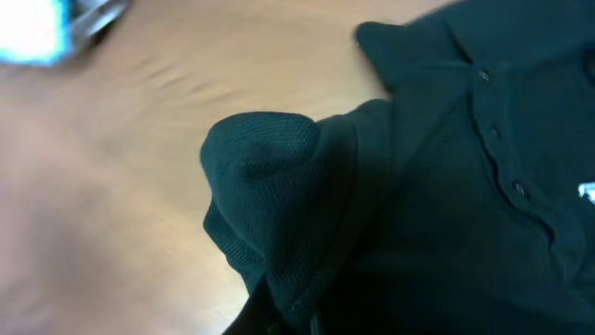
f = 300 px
fabric pixel - (270, 177)
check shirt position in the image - not in this picture
point (540, 274) ↔ point (355, 254) distance - 4.4 inches
the shirt at pixel (437, 186) z-depth - 8.3 inches
